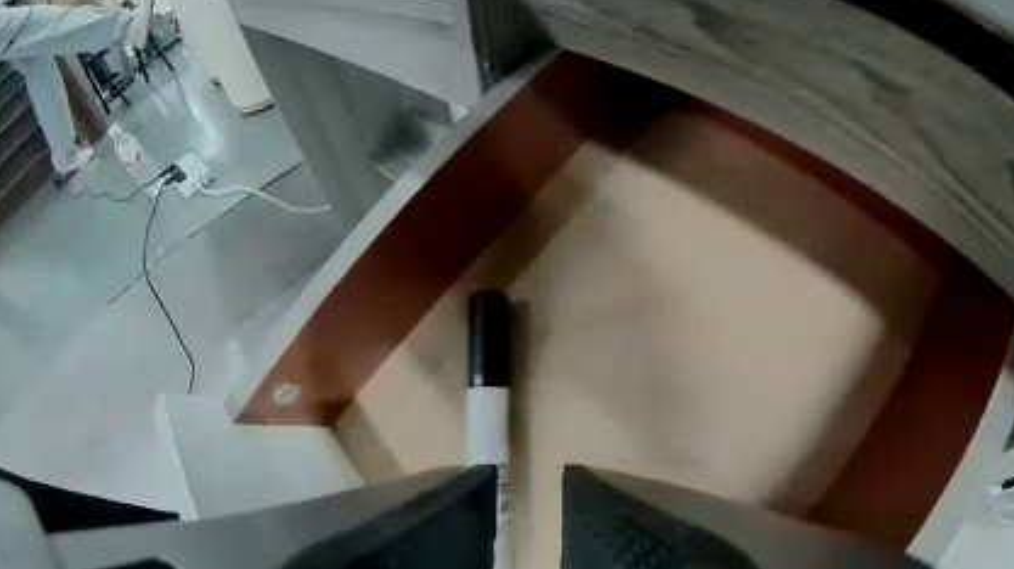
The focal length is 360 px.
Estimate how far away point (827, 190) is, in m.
0.132
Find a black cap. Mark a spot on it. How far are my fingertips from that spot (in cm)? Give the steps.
Where the fingertips would meet: pixel (507, 460), depth ≈ 10.7 cm
Black cap: pixel (489, 307), depth ≈ 14.7 cm
Forward = object depth - fingertip depth = 14.7 - 10.7 = 4.0 cm
Right of the fingertips ≈ -0.9 cm
Down from the fingertips ≈ -4.5 cm
Total distance = √(forward² + right² + down²) = √(4.0² + (-0.9)² + (-4.5)²) = 6.1 cm
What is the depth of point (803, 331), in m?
0.122
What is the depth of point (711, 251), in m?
0.142
